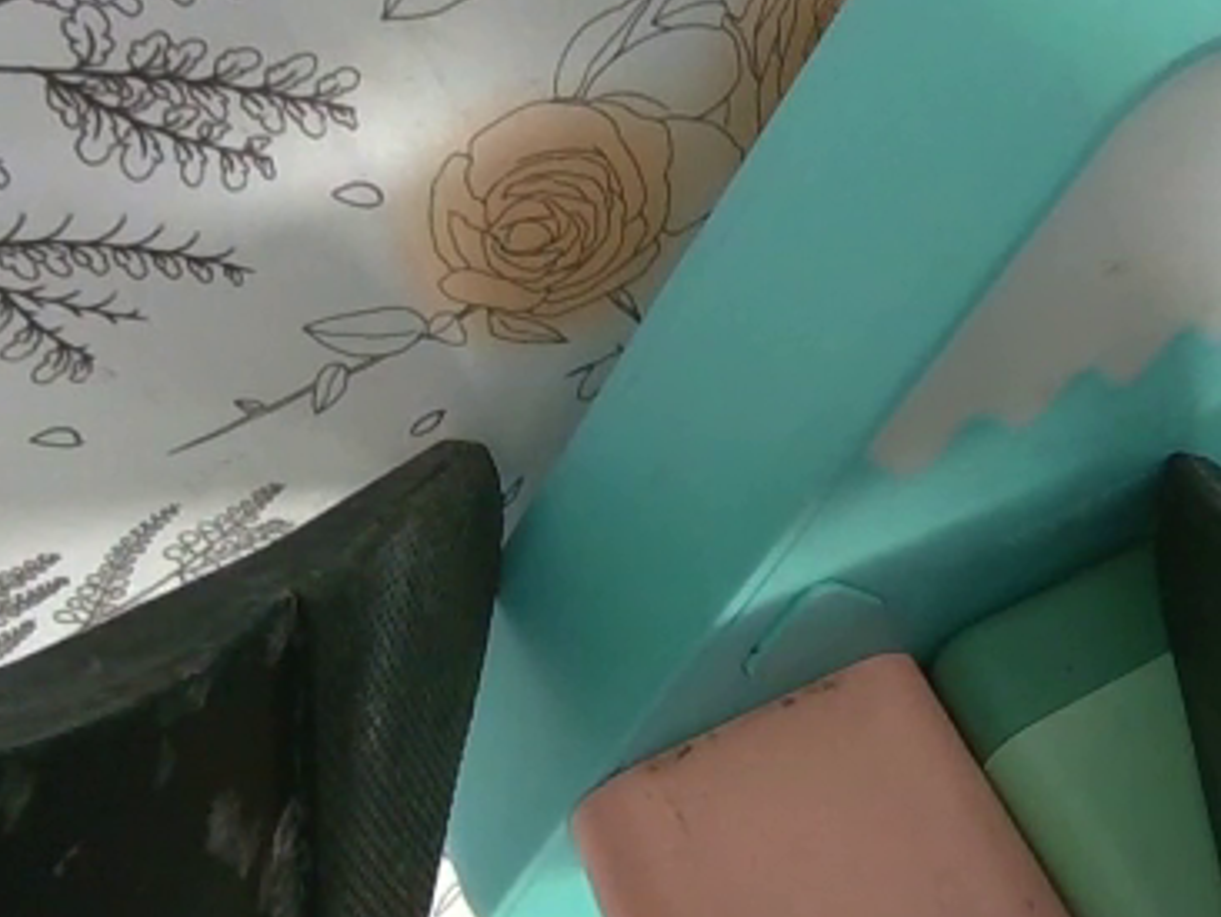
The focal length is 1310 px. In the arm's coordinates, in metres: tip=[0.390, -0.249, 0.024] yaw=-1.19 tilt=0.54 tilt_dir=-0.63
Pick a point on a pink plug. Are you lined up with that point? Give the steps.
Pink plug: pixel (839, 891)
Going straight down, the gripper lands at: (819, 474)
Offset right in the image: about -0.016 m
Offset up in the image: about -0.019 m
Image right, in the arm's axes = (cos(yaw), sin(yaw)) = (cos(-1.19), sin(-1.19)) = (0.372, -0.928)
Image up, in the arm's axes = (-sin(yaw), cos(yaw)) = (0.928, 0.372)
Move = offset right * image right + offset up * image up = -0.016 * (0.372, -0.928) + (-0.019) * (0.928, 0.372) = (-0.024, 0.008) m
Target = tip + move = (0.390, -0.249) + (-0.024, 0.008) = (0.366, -0.241) m
Length of the move = sqrt((-0.024)^2 + 0.008^2) = 0.025 m
Lined up (within 0.02 m)? 0.025 >= 0.02, so no
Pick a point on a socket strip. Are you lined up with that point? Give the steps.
Socket strip: pixel (1022, 175)
Going straight down, the gripper lands at: (819, 474)
Offset right in the image: about 0.006 m
Offset up in the image: about 0.049 m
Image right, in the arm's axes = (cos(yaw), sin(yaw)) = (cos(-1.19), sin(-1.19)) = (0.372, -0.928)
Image up, in the arm's axes = (-sin(yaw), cos(yaw)) = (0.928, 0.372)
Move = offset right * image right + offset up * image up = 0.006 * (0.372, -0.928) + 0.049 * (0.928, 0.372) = (0.048, 0.013) m
Target = tip + move = (0.390, -0.249) + (0.048, 0.013) = (0.438, -0.236) m
Length of the move = sqrt(0.048^2 + 0.013^2) = 0.050 m
Lined up (within 0.02 m)? 0.050 >= 0.02, so no
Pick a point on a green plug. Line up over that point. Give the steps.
Green plug: pixel (1105, 775)
Going straight down, the gripper lands at: (819, 474)
Offset right in the image: about 0.013 m
Offset up in the image: about -0.016 m
Image right, in the arm's axes = (cos(yaw), sin(yaw)) = (cos(-1.19), sin(-1.19)) = (0.372, -0.928)
Image up, in the arm's axes = (-sin(yaw), cos(yaw)) = (0.928, 0.372)
Move = offset right * image right + offset up * image up = 0.013 * (0.372, -0.928) + (-0.016) * (0.928, 0.372) = (-0.010, -0.018) m
Target = tip + move = (0.390, -0.249) + (-0.010, -0.018) = (0.380, -0.267) m
Length of the move = sqrt((-0.010)^2 + (-0.018)^2) = 0.021 m
Lined up before moving (within 0.02 m)? 0.021 >= 0.02, so no
